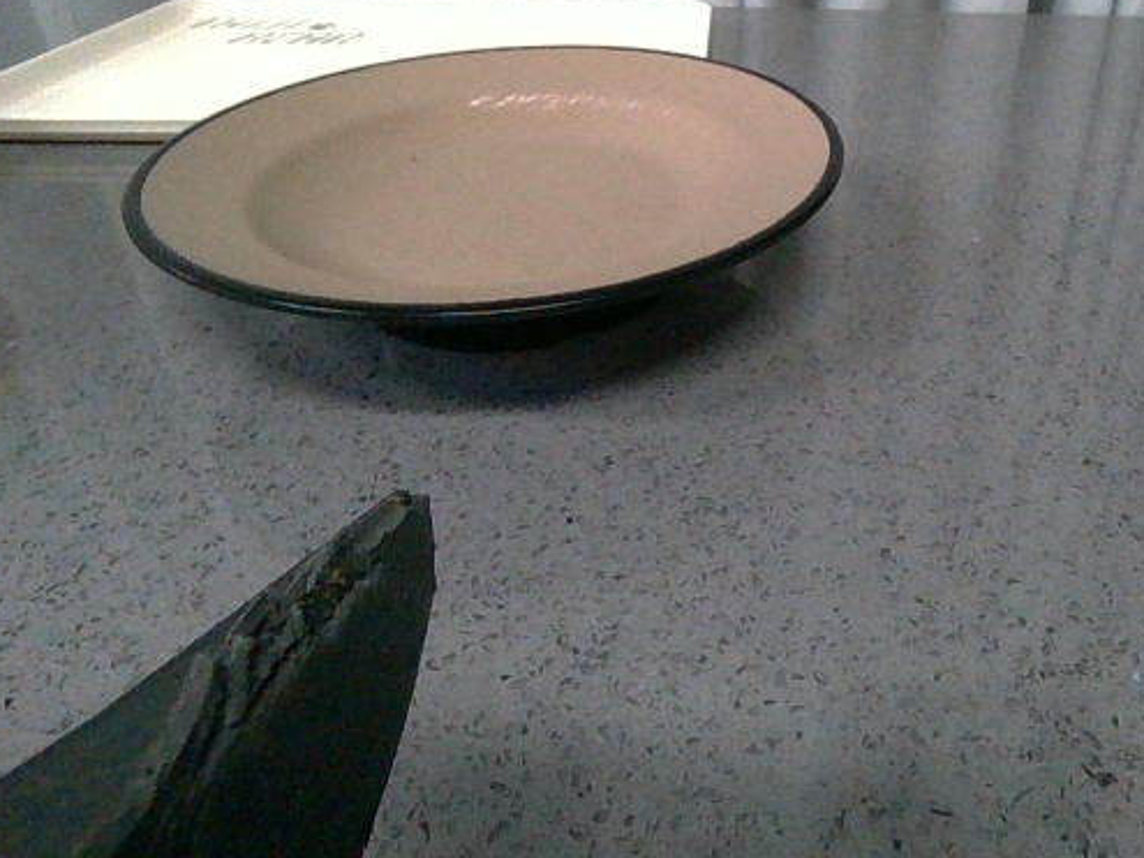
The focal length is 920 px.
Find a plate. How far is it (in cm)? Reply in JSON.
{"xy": [458, 188], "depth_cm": 34.9}
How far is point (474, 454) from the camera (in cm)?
24.3
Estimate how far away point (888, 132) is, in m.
0.458
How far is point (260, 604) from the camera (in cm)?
7.9
